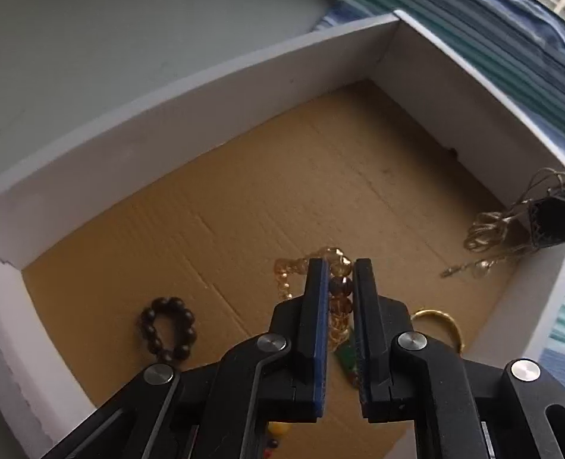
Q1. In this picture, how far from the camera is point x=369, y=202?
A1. 34.6 cm

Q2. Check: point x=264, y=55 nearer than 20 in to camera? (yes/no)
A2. yes

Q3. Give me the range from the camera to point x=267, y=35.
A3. 44.2 cm

